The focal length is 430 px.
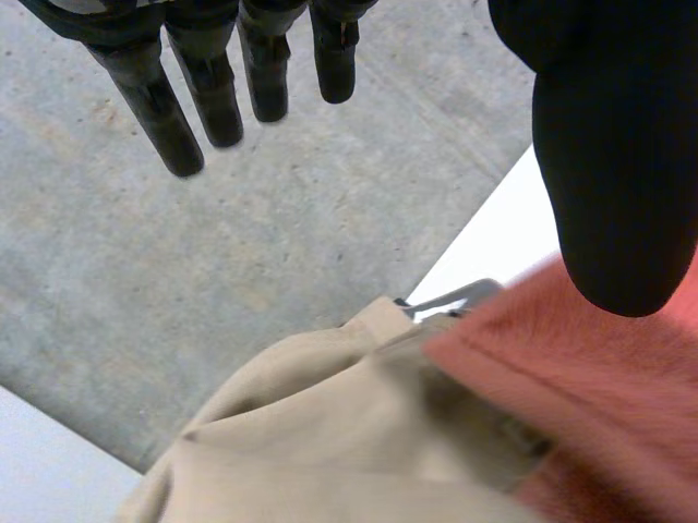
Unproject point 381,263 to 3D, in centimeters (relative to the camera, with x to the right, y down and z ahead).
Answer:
(3.9, -0.3, 53.7)

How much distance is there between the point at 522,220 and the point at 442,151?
165 mm

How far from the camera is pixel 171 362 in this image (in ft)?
1.700

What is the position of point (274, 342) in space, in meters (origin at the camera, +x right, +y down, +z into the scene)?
(-0.094, 0.096, 0.530)

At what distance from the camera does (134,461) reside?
524mm

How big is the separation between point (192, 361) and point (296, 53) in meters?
0.387

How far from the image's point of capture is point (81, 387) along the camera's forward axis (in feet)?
1.667

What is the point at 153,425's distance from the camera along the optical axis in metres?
0.524

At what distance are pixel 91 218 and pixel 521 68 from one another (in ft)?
1.805

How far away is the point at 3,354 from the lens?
49.3 centimetres

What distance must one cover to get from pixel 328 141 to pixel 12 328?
42.8 cm

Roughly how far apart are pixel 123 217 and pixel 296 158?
0.211 m

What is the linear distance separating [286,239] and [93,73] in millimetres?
280

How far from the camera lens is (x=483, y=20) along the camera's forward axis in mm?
518

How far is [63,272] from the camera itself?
1.610 feet

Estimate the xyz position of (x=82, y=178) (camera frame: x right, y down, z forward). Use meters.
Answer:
(-0.304, -0.099, 0.482)

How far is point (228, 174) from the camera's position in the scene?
50.2 cm

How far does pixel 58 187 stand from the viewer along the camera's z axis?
0.480 metres
